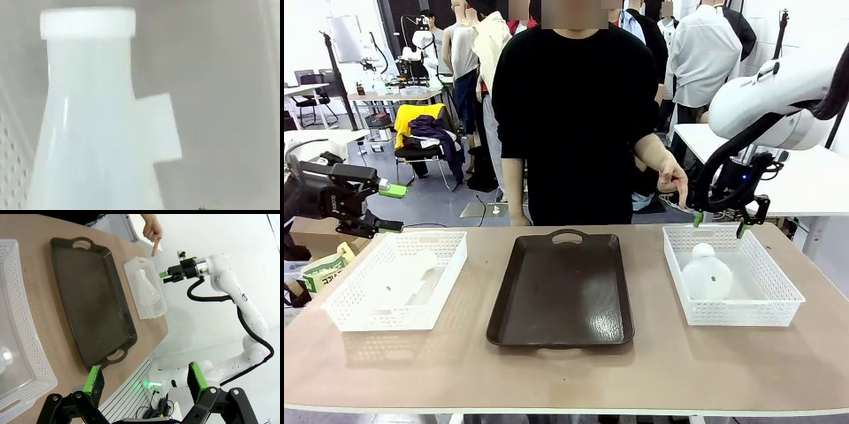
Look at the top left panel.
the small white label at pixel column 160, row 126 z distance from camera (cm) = 26.6
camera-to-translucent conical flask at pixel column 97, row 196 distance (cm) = 20.8
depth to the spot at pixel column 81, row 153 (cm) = 20.7
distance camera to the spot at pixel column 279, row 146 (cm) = 26.7
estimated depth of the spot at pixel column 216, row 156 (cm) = 27.4
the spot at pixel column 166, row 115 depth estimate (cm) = 26.2
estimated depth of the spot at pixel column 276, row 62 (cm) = 24.1
